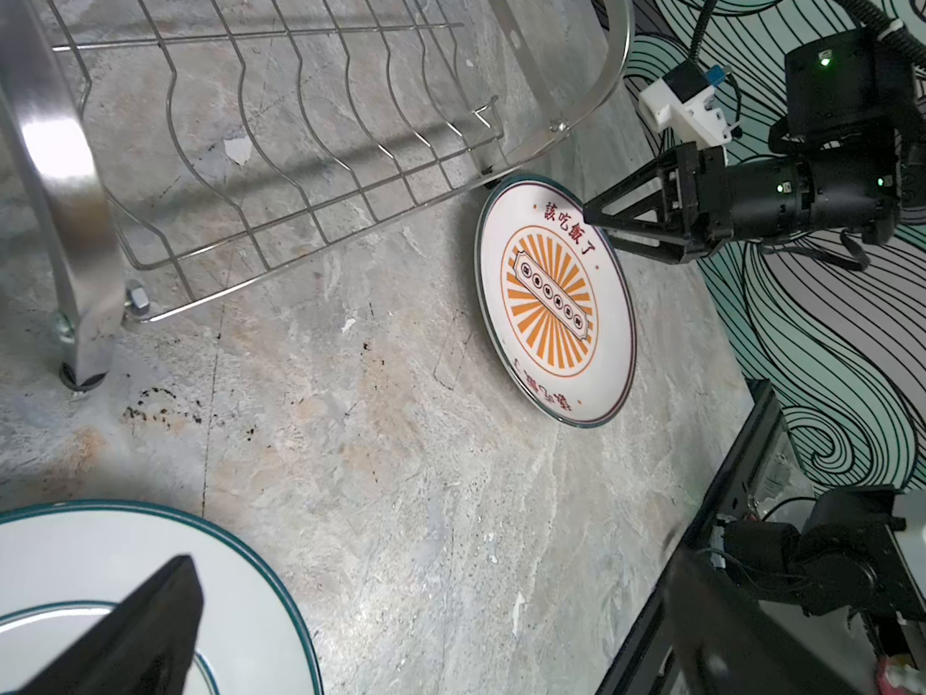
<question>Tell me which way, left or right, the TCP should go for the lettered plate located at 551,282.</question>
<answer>right</answer>
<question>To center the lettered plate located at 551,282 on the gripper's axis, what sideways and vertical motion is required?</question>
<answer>Right: 4.2 inches, down: 3.7 inches</answer>
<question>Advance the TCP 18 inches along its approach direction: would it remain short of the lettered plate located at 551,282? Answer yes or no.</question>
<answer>No</answer>
